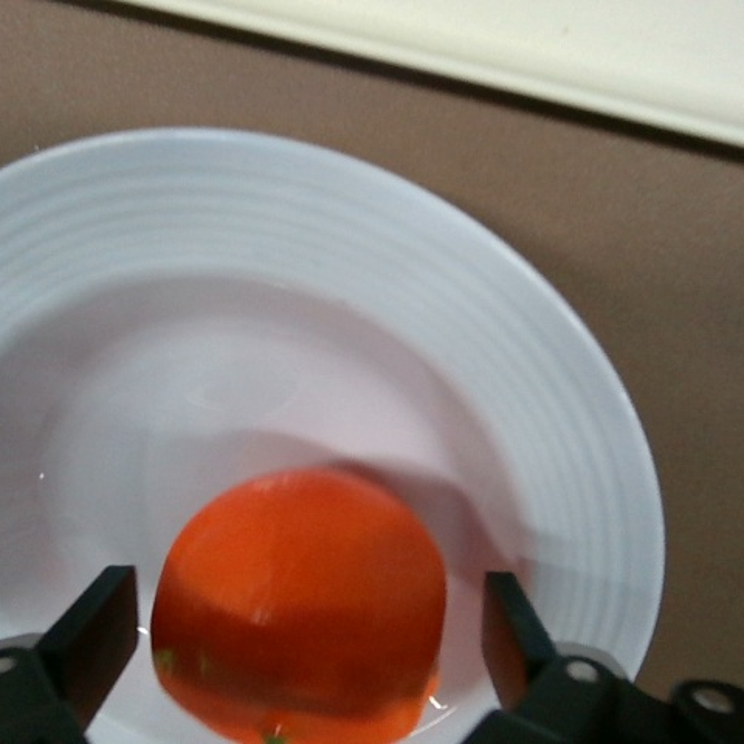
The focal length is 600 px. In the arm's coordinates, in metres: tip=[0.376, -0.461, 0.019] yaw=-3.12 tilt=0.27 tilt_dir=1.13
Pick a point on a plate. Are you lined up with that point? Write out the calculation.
Plate: pixel (236, 233)
Spot straight below the gripper: (311, 605)
Offset right in the picture ≈ -0.011 m
Offset up in the picture ≈ 0.100 m
Picture right, in the arm's axes = (cos(yaw), sin(yaw)) = (cos(-3.12), sin(-3.12)) = (-1.000, -0.022)
Picture up, in the arm's axes = (-sin(yaw), cos(yaw)) = (0.022, -1.000)
Move = offset right * picture right + offset up * picture up = -0.011 * (-1.000, -0.022) + 0.100 * (0.022, -1.000) = (0.013, -0.100) m
Target = tip + move = (0.376, -0.461) + (0.013, -0.100) = (0.389, -0.561) m
Distance to move = sqrt(0.013^2 + (-0.100)^2) = 0.101 m
Lined up (within 0.02 m)? 0.101 >= 0.02, so no
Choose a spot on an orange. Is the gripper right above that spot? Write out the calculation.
Orange: pixel (299, 597)
Spot straight below the gripper: (311, 605)
Offset right in the picture ≈ 0.004 m
Offset up in the picture ≈ 0.025 m
Picture right, in the arm's axes = (cos(yaw), sin(yaw)) = (cos(-3.12), sin(-3.12)) = (-1.000, -0.022)
Picture up, in the arm's axes = (-sin(yaw), cos(yaw)) = (0.022, -1.000)
Move = offset right * picture right + offset up * picture up = 0.004 * (-1.000, -0.022) + 0.025 * (0.022, -1.000) = (-0.003, -0.025) m
Target = tip + move = (0.376, -0.461) + (-0.003, -0.025) = (0.373, -0.486) m
Distance to move = sqrt((-0.003)^2 + (-0.025)^2) = 0.025 m
Lined up (within 0.02 m)? 0.025 >= 0.02, so no
